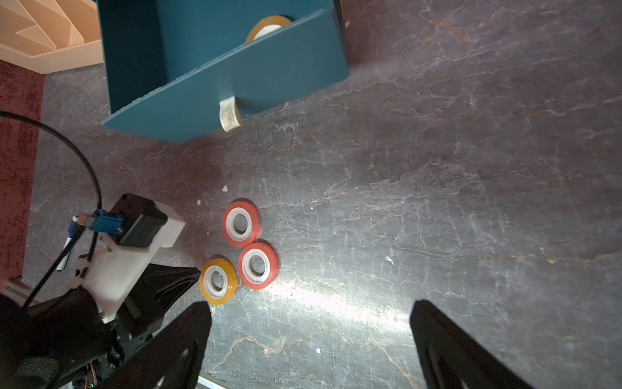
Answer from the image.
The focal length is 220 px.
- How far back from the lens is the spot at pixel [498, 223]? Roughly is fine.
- 20 centimeters.
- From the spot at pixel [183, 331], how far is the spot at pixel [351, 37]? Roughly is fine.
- 29 centimeters.
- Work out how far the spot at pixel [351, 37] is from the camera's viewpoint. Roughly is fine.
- 25 centimeters.
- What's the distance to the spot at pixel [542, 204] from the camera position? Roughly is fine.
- 19 centimeters.
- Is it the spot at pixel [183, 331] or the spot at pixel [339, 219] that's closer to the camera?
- The spot at pixel [183, 331].
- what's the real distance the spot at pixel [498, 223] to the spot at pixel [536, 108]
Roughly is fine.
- 10 centimeters.
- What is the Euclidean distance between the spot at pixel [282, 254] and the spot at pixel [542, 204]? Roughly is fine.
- 25 centimeters.
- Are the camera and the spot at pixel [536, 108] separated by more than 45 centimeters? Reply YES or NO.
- NO.
